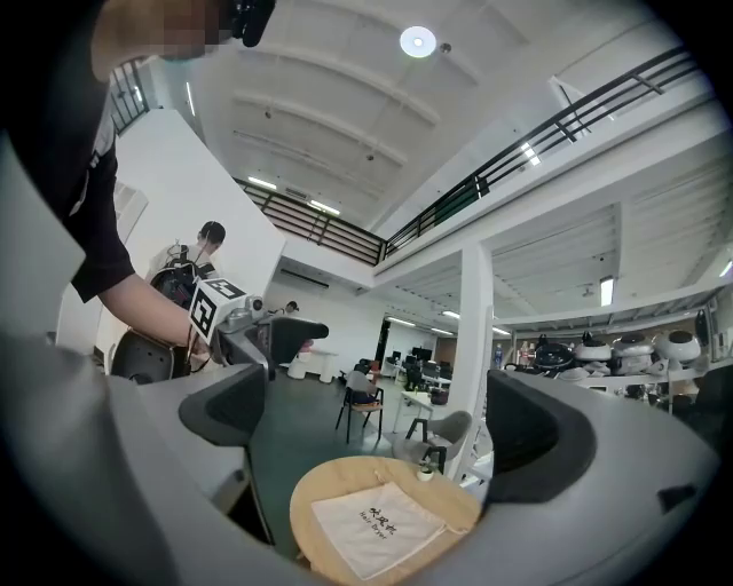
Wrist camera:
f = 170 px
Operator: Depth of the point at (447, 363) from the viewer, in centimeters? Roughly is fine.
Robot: The depth of the point at (447, 363) is 592 cm.
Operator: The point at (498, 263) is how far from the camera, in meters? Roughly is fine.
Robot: From the viewpoint of this photo, the point at (498, 263) is 2.18 m away.
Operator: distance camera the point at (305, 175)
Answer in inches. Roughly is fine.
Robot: The distance from the camera to the point at (305, 175) is 194 in.
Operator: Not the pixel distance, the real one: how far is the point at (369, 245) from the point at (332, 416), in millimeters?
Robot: The distance of the point at (369, 245) from the point at (332, 416) is about 3394 mm.
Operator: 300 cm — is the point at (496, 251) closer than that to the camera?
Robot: Yep.
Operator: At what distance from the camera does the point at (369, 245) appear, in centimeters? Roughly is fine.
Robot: The point at (369, 245) appears at a camera distance of 394 cm.
